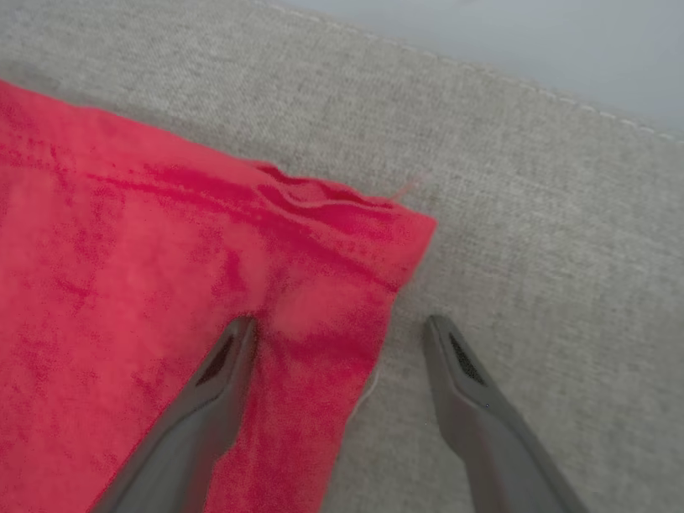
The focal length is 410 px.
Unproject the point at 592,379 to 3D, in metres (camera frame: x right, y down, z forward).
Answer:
(0.072, 0.035, 0.120)

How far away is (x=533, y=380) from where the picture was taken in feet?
0.404

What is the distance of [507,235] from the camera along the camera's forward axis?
0.431 ft

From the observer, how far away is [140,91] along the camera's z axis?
137 mm

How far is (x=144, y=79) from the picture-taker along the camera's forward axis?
137 millimetres

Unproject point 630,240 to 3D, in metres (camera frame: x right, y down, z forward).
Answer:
(0.088, -0.005, 0.128)

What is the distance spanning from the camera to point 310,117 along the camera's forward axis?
138mm

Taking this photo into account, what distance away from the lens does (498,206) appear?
132 mm

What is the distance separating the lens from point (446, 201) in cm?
13.4

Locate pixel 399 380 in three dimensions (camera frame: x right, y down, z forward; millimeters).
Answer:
(16, 36, 121)

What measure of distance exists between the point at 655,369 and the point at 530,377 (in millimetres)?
35

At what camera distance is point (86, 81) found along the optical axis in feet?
0.444

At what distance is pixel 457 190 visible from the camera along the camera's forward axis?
0.134 m
